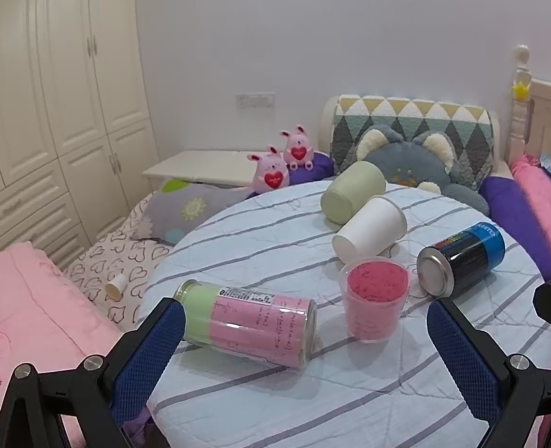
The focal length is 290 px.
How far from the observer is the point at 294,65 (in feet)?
4.203

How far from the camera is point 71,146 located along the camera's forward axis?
144.6 centimetres

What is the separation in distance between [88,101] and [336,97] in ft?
4.950

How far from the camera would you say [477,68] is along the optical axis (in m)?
0.873

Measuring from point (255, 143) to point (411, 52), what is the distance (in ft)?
3.165

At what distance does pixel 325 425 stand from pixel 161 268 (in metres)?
0.321

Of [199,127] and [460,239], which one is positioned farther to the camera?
[199,127]

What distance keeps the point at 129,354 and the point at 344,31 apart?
1389 mm

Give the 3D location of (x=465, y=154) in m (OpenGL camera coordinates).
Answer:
(0.703, 0.257, -0.903)

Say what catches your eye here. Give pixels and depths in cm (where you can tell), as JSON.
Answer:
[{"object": "pale green cup", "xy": [352, 191], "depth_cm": 44.1}, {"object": "pink-and-green clear cup", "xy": [247, 321]}, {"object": "black-and-blue can", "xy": [461, 258], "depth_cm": 27.1}, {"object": "white paper cup", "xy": [370, 233], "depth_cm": 35.3}, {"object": "pink cup", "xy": [374, 301]}, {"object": "white wardrobe", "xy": [25, 93]}]

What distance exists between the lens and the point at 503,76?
2.700ft

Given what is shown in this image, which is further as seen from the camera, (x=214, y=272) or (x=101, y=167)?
(x=101, y=167)

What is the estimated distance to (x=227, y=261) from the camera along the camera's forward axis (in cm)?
41.5

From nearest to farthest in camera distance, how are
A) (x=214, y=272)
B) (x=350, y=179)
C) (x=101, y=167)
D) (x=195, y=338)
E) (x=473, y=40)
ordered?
(x=195, y=338) < (x=214, y=272) < (x=350, y=179) < (x=473, y=40) < (x=101, y=167)

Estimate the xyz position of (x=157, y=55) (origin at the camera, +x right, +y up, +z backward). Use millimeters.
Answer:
(-822, 1118, -1630)

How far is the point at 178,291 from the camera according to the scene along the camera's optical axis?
0.908 feet

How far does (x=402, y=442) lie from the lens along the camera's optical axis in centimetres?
16.9

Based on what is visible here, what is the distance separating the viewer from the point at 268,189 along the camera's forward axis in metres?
0.873
